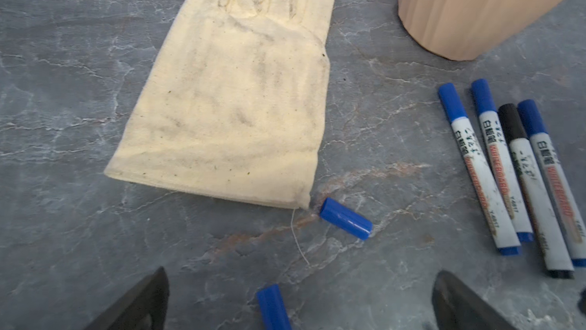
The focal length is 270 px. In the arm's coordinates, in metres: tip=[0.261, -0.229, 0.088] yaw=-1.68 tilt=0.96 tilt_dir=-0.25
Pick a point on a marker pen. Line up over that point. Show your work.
Marker pen: pixel (490, 198)
Where the gripper would land: (266, 291)
Offset right in the picture ≈ 0.168 m
Offset up in the picture ≈ 0.058 m
Picture right, in the arm's axes = (cos(yaw), sin(yaw)) = (cos(-1.68), sin(-1.68)) = (-0.109, -0.994)
Picture up, in the arm's axes = (-sin(yaw), cos(yaw)) = (0.994, -0.109)
Move = offset right · picture right + offset up · picture up = 0.168 · (-0.109, -0.994) + 0.058 · (0.994, -0.109) = (0.039, -0.173) m
New position = tip + move = (0.261, -0.229) + (0.039, -0.173) = (0.300, -0.402) m
Length of the move = √(0.039² + (-0.173)²) = 0.177 m
Already lined up (within 0.02 m)? 0.177 ≥ 0.02, so no
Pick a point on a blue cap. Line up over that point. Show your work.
Blue cap: pixel (335, 212)
Where the gripper would land: (266, 291)
Offset right in the picture ≈ 0.044 m
Offset up in the picture ≈ 0.043 m
Picture right, in the arm's axes = (cos(yaw), sin(yaw)) = (cos(-1.68), sin(-1.68)) = (-0.109, -0.994)
Picture up, in the arm's axes = (-sin(yaw), cos(yaw)) = (0.994, -0.109)
Move = offset right · picture right + offset up · picture up = 0.044 · (-0.109, -0.994) + 0.043 · (0.994, -0.109) = (0.038, -0.048) m
New position = tip + move = (0.261, -0.229) + (0.038, -0.048) = (0.299, -0.277) m
Length of the move = √(0.038² + (-0.048)²) = 0.061 m
Already lined up (within 0.02 m)? 0.061 ≥ 0.02, so no
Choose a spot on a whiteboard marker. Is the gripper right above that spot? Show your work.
Whiteboard marker: pixel (497, 150)
Where the gripper would land: (266, 291)
Offset right in the picture ≈ 0.191 m
Offset up in the picture ≈ 0.096 m
Picture right, in the arm's axes = (cos(yaw), sin(yaw)) = (cos(-1.68), sin(-1.68)) = (-0.109, -0.994)
Picture up, in the arm's axes = (-sin(yaw), cos(yaw)) = (0.994, -0.109)
Move = offset right · picture right + offset up · picture up = 0.191 · (-0.109, -0.994) + 0.096 · (0.994, -0.109) = (0.075, -0.200) m
New position = tip + move = (0.261, -0.229) + (0.075, -0.200) = (0.336, -0.429) m
Length of the move = √(0.075² + (-0.200)²) = 0.214 m
Lined up (within 0.02 m)? 0.214 ≥ 0.02, so no
